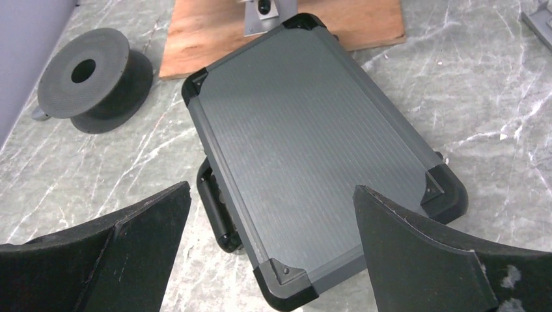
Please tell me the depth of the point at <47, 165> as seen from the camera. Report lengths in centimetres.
About 54.4 cm from the camera.

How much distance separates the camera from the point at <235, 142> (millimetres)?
It's about 330 mm away.

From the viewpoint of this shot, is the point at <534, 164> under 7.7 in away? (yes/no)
No.

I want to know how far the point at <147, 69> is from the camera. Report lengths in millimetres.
562 mm.

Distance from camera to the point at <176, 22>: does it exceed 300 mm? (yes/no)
Yes.

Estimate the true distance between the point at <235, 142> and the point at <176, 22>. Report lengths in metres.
Somewhere around 0.397 m.

